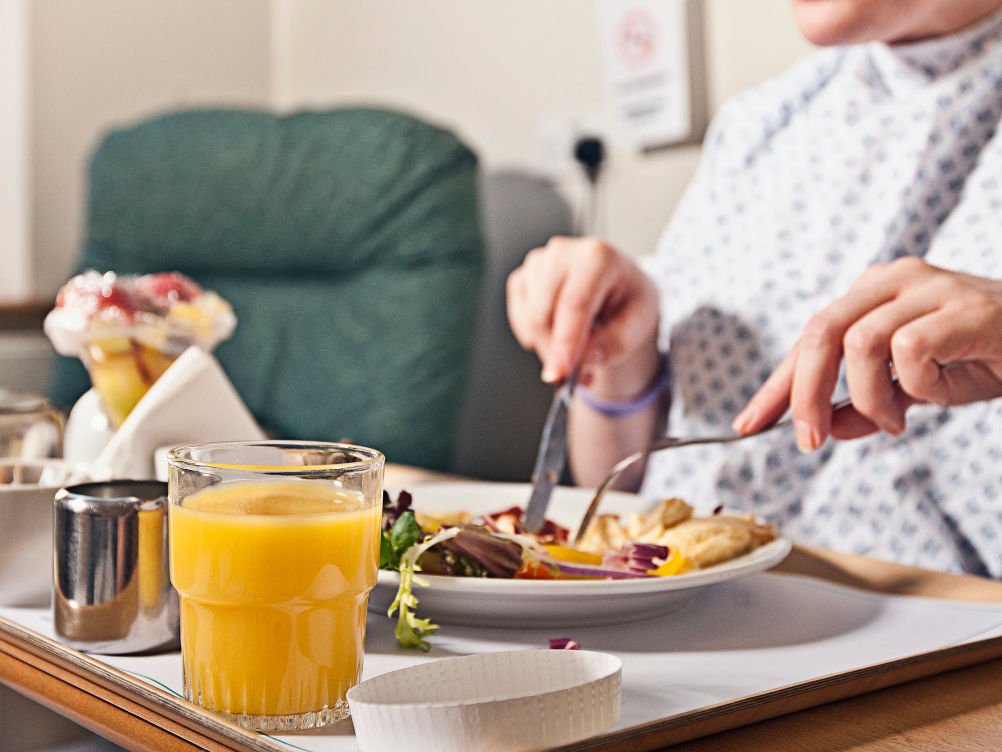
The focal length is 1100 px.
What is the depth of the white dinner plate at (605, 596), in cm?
64.0
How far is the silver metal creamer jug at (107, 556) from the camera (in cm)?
58.8
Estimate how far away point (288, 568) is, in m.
0.499
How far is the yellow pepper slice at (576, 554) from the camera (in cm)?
72.9
